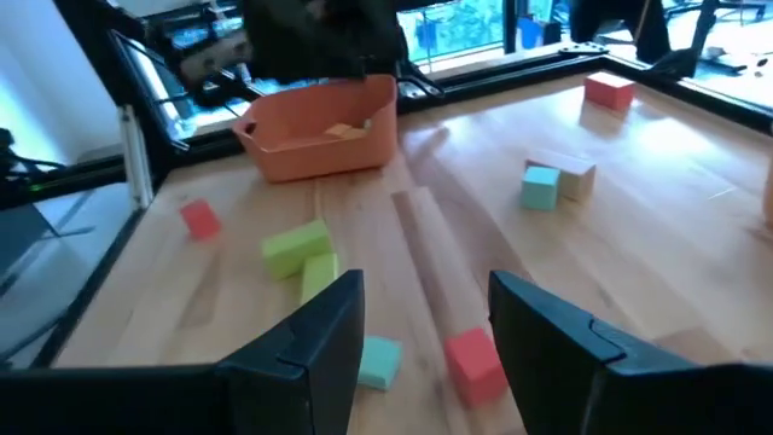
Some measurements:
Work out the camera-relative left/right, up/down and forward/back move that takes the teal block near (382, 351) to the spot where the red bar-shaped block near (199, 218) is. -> left by 20.6 cm, then up by 9.0 cm, then forward by 16.5 cm
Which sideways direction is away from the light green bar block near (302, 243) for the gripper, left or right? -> right
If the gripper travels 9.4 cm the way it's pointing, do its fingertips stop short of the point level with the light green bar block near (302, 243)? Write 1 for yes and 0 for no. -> 1
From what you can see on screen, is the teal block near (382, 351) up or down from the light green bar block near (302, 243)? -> down
